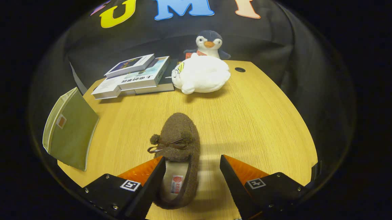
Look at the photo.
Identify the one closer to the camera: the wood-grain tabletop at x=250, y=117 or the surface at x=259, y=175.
the surface at x=259, y=175
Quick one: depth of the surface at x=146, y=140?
around 0.264m
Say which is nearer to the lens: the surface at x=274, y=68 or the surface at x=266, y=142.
the surface at x=266, y=142
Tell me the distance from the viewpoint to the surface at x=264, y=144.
around 0.232m
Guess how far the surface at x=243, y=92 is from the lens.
around 0.360m
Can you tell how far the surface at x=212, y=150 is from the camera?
around 0.236m
